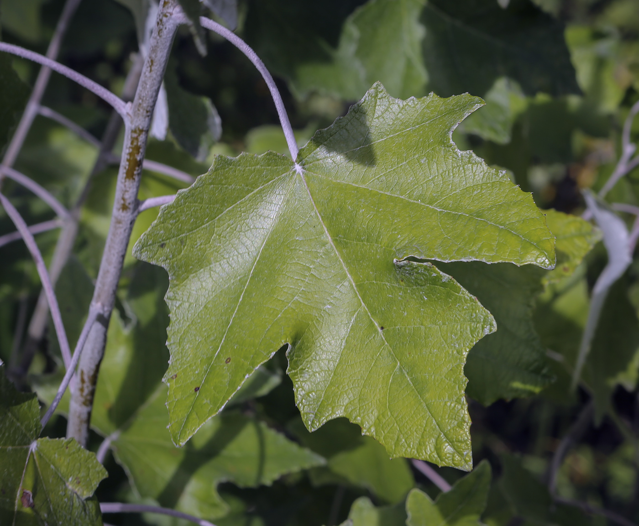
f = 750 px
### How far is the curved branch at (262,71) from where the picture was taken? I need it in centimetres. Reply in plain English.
I'd say 16.4 cm.

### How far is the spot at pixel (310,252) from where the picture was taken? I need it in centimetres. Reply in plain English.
I'd say 16.7 cm.

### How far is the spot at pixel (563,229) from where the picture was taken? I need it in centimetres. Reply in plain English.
I'd say 21.5 cm.

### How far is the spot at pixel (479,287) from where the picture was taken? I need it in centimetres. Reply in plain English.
I'd say 20.3 cm.

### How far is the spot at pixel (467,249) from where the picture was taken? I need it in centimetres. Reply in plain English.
I'd say 15.8 cm.

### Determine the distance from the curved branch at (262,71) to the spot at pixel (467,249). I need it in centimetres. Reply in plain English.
It's about 5.9 cm.

